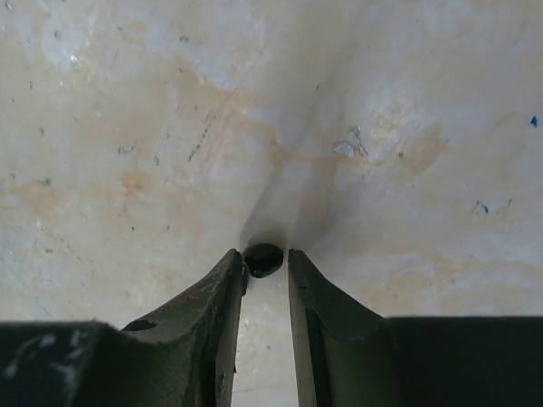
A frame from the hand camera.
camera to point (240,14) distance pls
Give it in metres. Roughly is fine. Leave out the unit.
0.12
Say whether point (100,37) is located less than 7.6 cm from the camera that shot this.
No.
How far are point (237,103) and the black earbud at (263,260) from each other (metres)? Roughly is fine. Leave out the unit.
0.07
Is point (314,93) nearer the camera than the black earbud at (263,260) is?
Yes.
